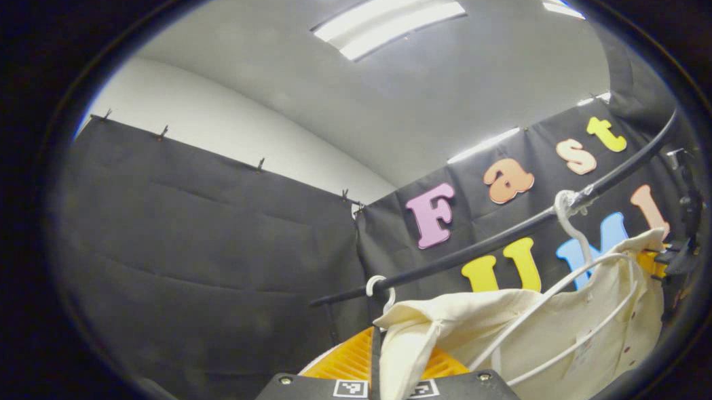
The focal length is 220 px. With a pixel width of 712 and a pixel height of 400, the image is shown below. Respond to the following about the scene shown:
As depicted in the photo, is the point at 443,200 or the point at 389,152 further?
the point at 389,152

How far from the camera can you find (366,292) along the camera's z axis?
311 millimetres

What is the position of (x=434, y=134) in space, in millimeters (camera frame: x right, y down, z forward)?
(951, -952, 2486)

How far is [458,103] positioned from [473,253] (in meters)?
2.412

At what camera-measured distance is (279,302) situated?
0.735 meters

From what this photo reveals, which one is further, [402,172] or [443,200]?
[402,172]

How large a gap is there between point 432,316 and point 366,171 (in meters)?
2.771

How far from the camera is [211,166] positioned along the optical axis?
0.916 meters

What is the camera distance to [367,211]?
1.410m

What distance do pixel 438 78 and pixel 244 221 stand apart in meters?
2.219

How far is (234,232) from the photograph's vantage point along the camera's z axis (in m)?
0.810

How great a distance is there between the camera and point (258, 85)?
198.1 cm

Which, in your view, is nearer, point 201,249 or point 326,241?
point 201,249

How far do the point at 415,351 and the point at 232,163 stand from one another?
1233 millimetres

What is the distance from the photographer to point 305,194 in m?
1.278

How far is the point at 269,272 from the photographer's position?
804mm

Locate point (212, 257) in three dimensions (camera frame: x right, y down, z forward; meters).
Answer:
(-0.556, 0.231, 0.666)
